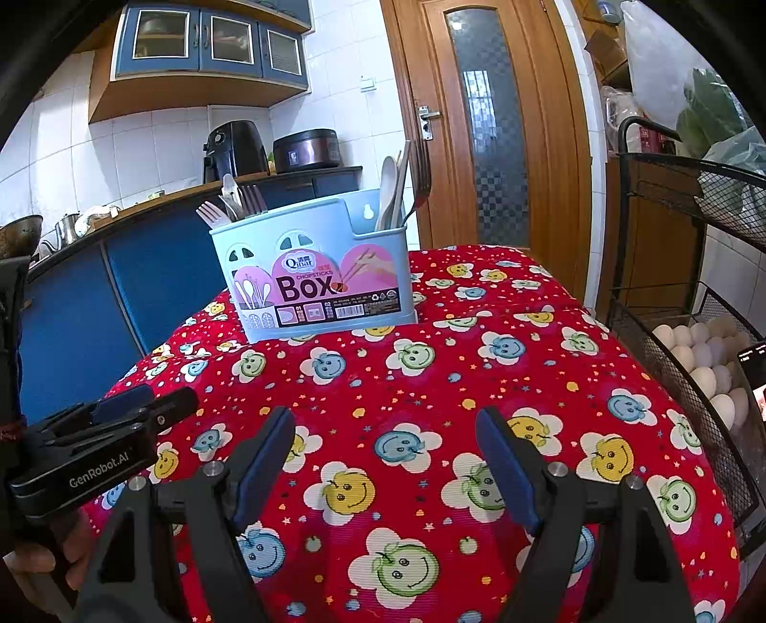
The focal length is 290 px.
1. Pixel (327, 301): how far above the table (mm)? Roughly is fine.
39 millimeters.
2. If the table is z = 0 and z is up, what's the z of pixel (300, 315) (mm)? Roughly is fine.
29 millimeters.
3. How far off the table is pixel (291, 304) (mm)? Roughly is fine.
43 millimeters.
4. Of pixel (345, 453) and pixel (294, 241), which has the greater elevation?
Pixel (294, 241).
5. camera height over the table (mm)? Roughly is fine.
139 millimeters.
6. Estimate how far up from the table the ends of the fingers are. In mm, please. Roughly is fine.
44 millimeters.
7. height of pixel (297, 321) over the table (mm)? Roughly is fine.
23 millimeters.
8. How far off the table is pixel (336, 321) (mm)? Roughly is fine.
16 millimeters.
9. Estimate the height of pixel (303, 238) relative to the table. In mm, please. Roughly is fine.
102 millimeters.
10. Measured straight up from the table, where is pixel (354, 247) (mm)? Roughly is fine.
84 millimeters.
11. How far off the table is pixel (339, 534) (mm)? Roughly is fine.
0 millimeters.
